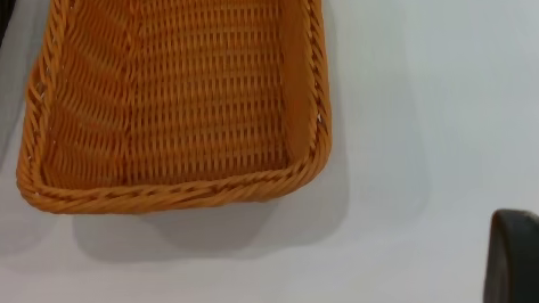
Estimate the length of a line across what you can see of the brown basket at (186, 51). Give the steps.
Actual size: about 19.3 cm
Opposite edges: (43, 43), (323, 26)
Apparent size = sqrt((323 - 43)^2 + (43 - 26)^2) = 281 px
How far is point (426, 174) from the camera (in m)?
0.498
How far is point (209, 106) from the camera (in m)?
0.534
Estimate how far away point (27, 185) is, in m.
0.415
